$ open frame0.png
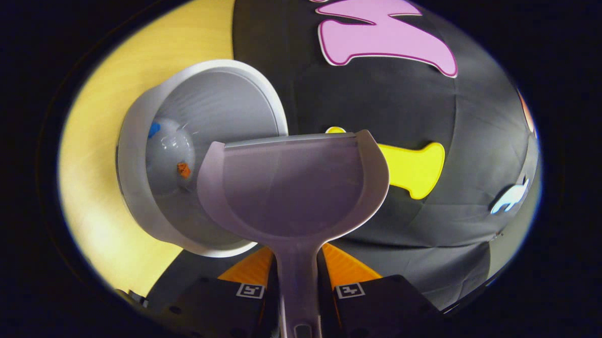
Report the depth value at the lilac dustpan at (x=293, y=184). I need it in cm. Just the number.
17.1

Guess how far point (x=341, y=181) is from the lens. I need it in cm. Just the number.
16.8

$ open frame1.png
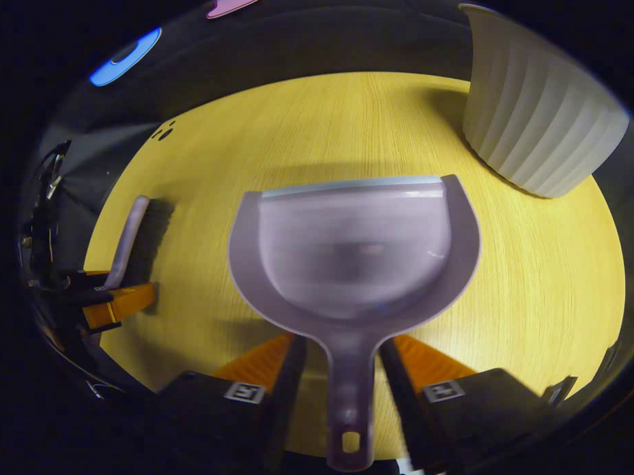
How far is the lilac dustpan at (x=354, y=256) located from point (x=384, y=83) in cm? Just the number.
38.1

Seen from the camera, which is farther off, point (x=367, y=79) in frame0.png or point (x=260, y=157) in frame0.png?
point (x=367, y=79) in frame0.png

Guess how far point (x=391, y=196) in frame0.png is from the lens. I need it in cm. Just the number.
44.5

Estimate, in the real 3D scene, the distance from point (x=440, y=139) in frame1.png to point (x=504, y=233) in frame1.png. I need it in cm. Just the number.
15.0

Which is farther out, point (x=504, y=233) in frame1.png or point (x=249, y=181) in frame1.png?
point (x=249, y=181) in frame1.png

